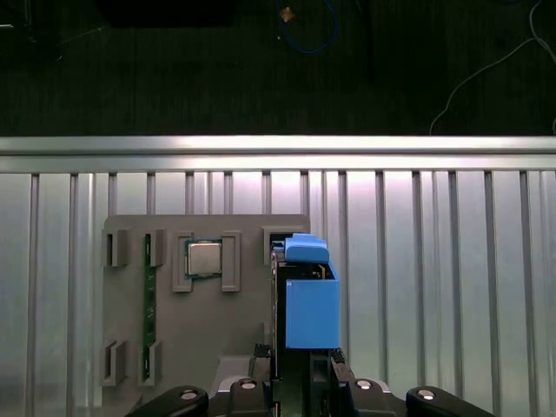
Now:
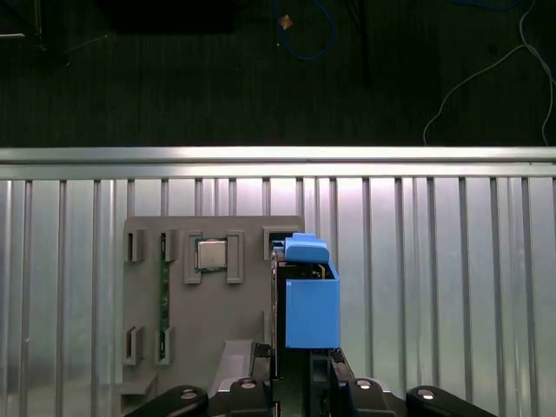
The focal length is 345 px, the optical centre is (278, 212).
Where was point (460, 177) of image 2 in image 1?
[485, 171]
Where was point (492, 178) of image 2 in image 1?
[522, 171]
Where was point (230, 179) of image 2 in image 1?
[226, 172]
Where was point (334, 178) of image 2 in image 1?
[344, 171]
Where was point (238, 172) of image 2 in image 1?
[234, 165]
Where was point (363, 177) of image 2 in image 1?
[376, 171]
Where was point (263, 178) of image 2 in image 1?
[263, 171]
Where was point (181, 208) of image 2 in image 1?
[169, 206]
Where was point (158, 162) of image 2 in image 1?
[144, 153]
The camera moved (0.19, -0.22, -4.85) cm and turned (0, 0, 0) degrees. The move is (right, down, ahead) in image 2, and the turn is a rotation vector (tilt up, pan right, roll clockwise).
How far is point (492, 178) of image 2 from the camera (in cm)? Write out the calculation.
In image 1: (522, 171)
Lens distortion: small
Without the rotation = (522, 171) rotated by (0, 0, 0) degrees = (522, 171)
Parallax in x = 522 - 492 = 30 px
Pixels from centre = 522 - 278 = 244 px
Depth = (focal length × move right - pixels from centre × move ahead) / parallax = (345 × 0.19 - 244 × (-4.85)) / 30 = (65.55 - (-1183.4)) / 30 = 1248.95 / 30 = 41.6 cm
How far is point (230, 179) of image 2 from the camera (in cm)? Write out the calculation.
In image 1: (226, 172)
Lens distortion: small
Without the rotation = (226, 172) rotated by (0, 0, 0) degrees = (226, 172)
Parallax in y = 172 - 179 = -7 px, too small to triangulate
Depth ≈ 40.5 cm
